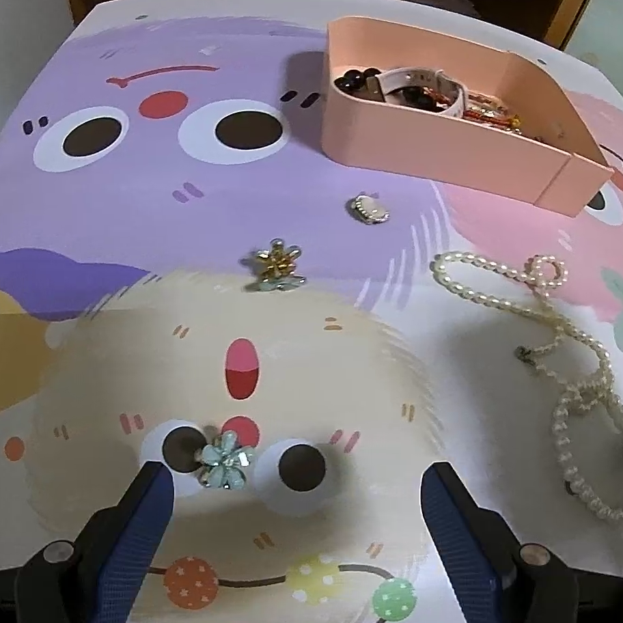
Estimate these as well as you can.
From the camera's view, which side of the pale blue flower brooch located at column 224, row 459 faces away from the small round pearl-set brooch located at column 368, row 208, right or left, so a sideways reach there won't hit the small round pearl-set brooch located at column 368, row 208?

left

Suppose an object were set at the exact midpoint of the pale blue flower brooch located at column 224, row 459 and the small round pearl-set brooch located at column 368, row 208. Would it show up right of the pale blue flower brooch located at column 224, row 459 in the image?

yes

